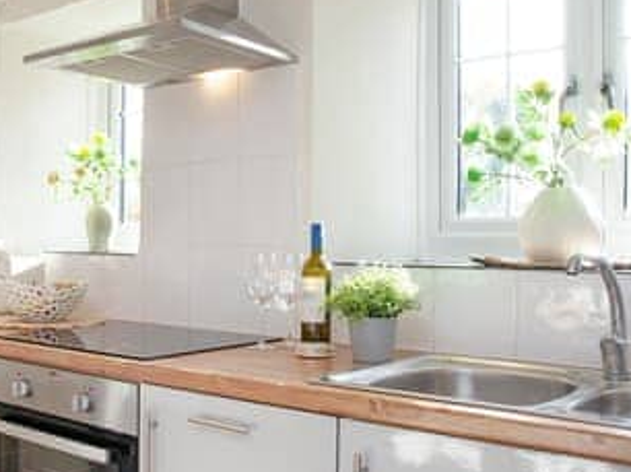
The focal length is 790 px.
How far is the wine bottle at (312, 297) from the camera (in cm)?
195.1
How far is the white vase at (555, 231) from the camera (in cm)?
189.3
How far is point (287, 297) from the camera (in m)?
2.176
